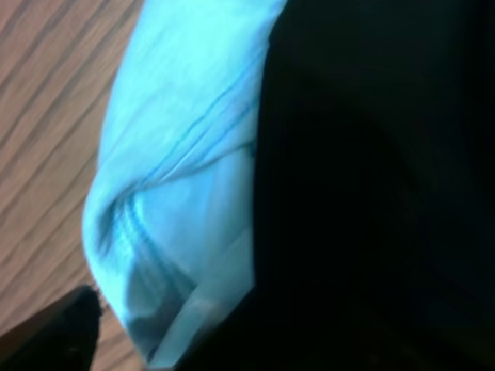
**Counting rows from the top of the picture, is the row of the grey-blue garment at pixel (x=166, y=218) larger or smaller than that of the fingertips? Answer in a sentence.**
The row number is smaller for the grey-blue garment at pixel (x=166, y=218).

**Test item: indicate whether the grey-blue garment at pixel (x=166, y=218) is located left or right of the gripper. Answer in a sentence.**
For alignment with the grey-blue garment, the direction of travel is left.

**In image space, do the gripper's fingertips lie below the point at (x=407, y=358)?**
No.

